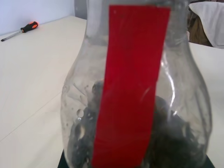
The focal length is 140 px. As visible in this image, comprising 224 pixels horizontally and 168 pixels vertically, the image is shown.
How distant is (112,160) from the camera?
6.1 cm

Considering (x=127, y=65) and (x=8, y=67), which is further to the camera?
(x=8, y=67)

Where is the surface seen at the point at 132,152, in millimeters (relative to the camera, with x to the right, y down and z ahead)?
(9, 31, 62)

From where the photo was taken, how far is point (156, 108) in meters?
0.07

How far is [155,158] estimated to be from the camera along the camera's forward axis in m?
0.06

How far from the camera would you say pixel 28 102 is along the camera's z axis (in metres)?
0.28

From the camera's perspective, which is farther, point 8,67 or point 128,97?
point 8,67

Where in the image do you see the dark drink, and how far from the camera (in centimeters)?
(172, 140), 6.2 centimeters

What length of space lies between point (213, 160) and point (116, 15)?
0.834 ft

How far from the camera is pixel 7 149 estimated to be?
0.21 metres

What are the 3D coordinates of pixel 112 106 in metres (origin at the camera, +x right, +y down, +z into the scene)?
(0.001, 0.011, 0.068)

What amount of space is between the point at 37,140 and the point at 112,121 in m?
0.21

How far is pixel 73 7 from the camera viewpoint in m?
0.85

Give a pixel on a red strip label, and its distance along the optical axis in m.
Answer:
(133, 88), 0.068 m

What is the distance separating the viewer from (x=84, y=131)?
0.230ft

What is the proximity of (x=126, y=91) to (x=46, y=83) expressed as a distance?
0.31 metres

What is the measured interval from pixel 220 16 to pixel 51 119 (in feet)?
3.79

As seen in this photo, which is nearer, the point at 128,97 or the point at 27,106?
the point at 128,97

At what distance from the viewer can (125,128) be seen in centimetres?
6.4
